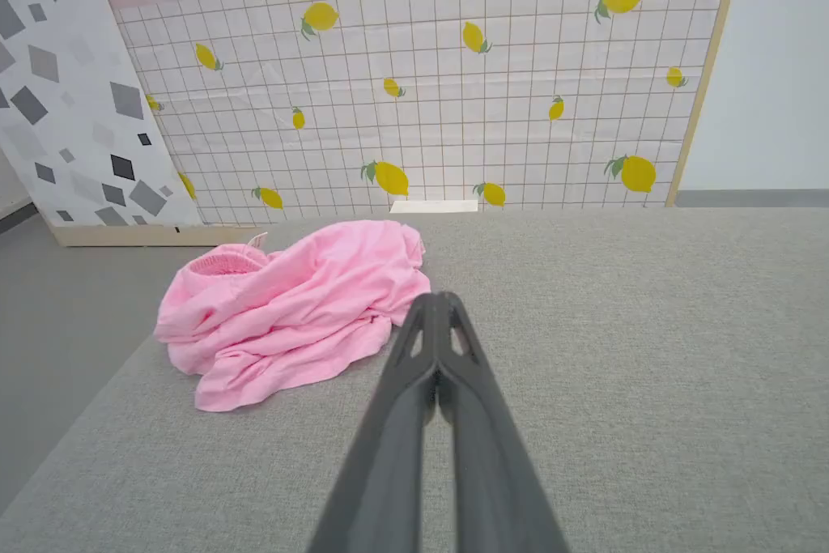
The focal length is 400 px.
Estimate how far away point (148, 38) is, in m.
0.83
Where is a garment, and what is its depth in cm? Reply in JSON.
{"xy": [269, 318], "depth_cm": 27.0}
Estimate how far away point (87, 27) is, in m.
0.82
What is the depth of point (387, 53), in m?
0.81
